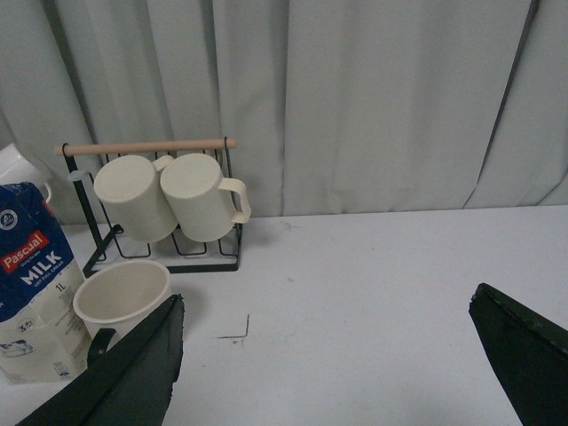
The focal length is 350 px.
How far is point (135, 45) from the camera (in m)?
0.47
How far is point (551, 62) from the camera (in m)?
0.47
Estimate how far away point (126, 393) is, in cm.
7.5
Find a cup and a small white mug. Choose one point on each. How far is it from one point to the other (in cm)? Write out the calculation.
Cup: pixel (196, 188), depth ≈ 41.7 cm
Small white mug: pixel (121, 295), depth ≈ 40.7 cm
Gap across the image ≈ 15.1 cm
Depth gap = 41.7 − 40.7 = 1.0 cm
Distance = √(gap across the image² + depth gap²) = √(15.1² + 1.0²) = 15.1 cm
